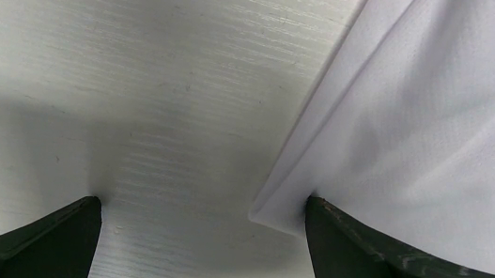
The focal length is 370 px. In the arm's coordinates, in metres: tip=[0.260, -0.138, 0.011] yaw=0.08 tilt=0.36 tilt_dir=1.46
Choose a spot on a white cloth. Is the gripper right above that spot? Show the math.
White cloth: at (405, 136)
Going straight down, the gripper lands at: (200, 202)
Error right in the image ≈ 0.078 m
Error up in the image ≈ 0.029 m
Image right, in the arm's axes = (cos(yaw), sin(yaw)) = (cos(0.08), sin(0.08)) = (0.997, 0.080)
Image up, in the arm's axes = (-sin(yaw), cos(yaw)) = (-0.080, 0.997)
Move = error right * image right + error up * image up = 0.078 * (0.997, 0.080) + 0.029 * (-0.080, 0.997) = (0.075, 0.035) m
New position = tip + move = (0.260, -0.138) + (0.075, 0.035) = (0.335, -0.103) m
Distance to move = sqrt(0.075^2 + 0.035^2) = 0.083 m
Lined up (within 0.02 m)? 0.083 >= 0.02, so no
